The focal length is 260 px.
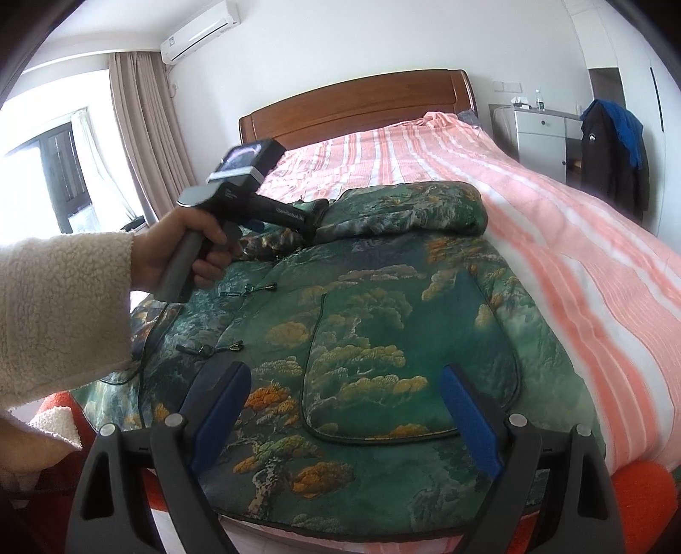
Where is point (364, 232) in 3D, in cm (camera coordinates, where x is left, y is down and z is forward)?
(-2.9, -7.5, 32.8)

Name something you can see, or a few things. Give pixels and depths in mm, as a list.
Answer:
- headboard (358, 107): 1518 mm
- striped bed (553, 239): 278 mm

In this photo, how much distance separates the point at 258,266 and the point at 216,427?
286 millimetres

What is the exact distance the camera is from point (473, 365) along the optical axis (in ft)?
0.454

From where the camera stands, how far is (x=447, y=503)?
0.275 feet

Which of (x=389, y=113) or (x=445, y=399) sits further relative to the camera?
(x=389, y=113)

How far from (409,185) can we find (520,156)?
1484mm

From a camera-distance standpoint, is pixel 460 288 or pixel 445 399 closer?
pixel 445 399

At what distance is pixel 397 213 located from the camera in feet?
1.016

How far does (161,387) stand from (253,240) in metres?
0.232

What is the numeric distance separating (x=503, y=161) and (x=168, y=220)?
1032 millimetres

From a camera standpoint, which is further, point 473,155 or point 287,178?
point 287,178

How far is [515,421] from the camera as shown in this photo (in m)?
0.064

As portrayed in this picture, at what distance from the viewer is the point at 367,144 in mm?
1391

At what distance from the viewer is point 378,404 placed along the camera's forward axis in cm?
13.8

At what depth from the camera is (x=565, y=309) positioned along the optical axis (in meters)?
0.176

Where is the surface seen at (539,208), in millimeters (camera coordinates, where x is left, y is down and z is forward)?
(-352, -149, 352)

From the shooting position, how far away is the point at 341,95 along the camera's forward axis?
1.498 m
